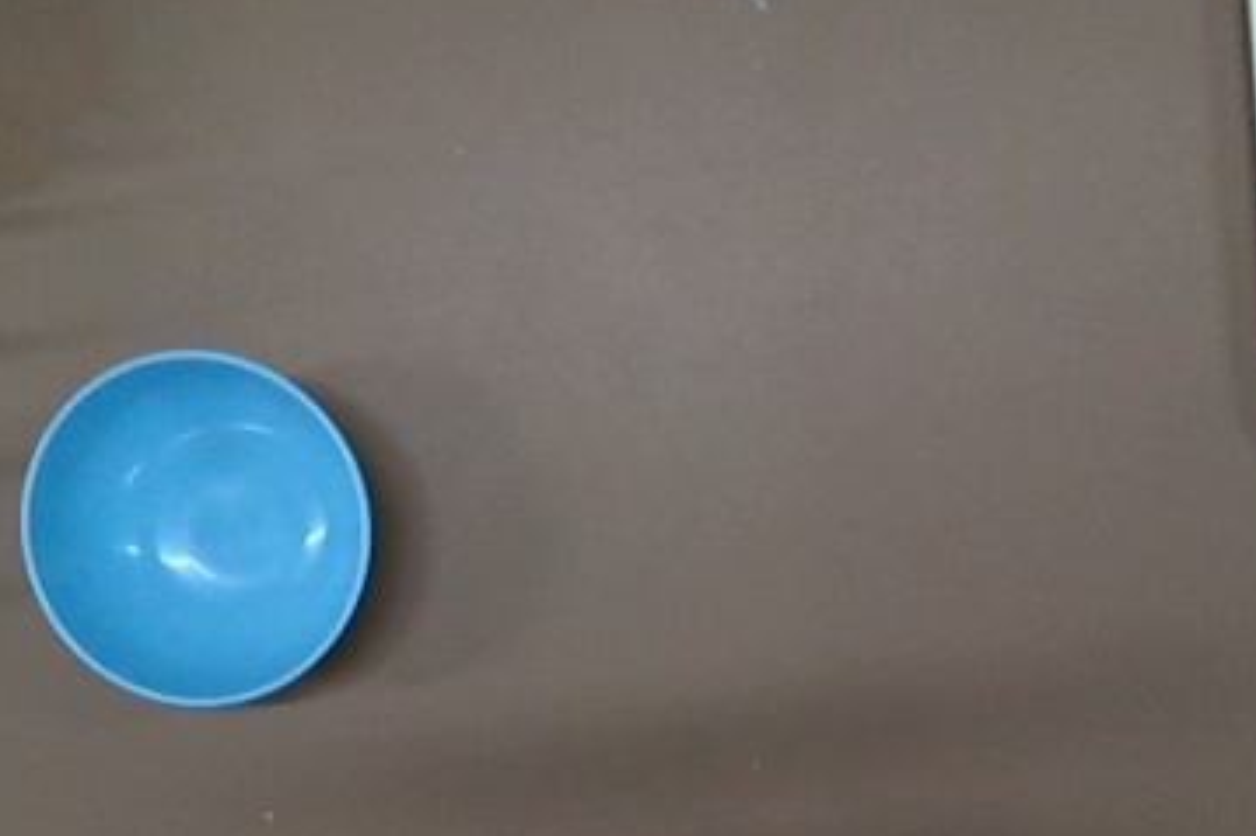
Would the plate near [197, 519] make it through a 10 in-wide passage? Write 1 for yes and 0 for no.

1

